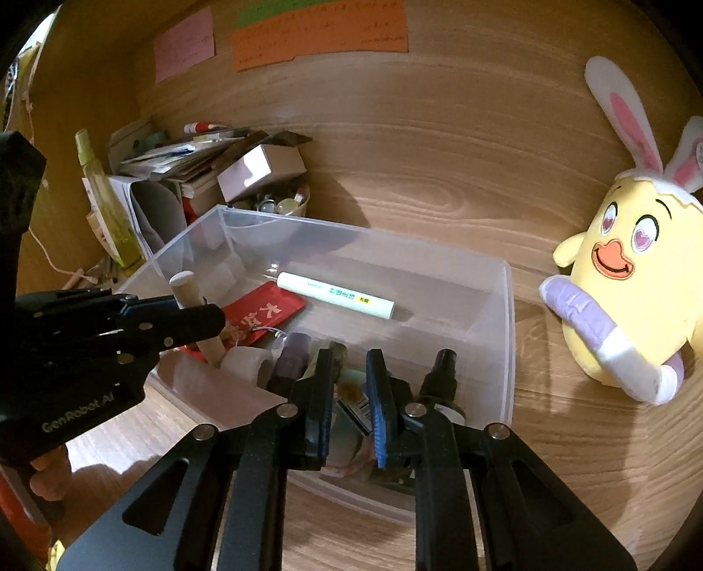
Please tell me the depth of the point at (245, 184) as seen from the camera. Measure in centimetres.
24.9
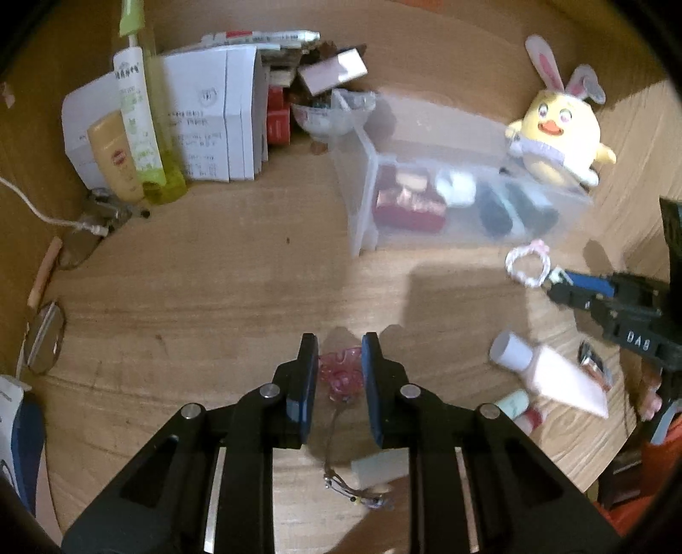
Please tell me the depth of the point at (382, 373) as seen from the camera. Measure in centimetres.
8.5
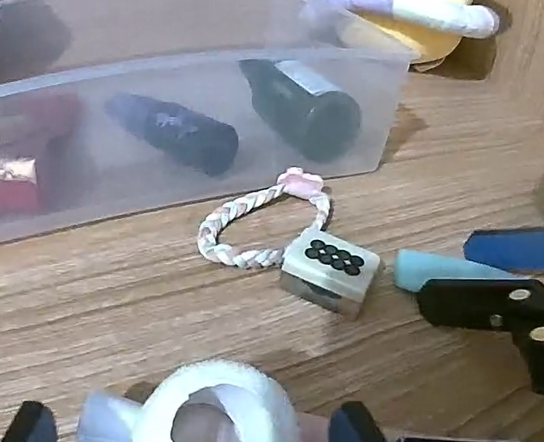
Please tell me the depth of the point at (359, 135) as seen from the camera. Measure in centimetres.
25.4
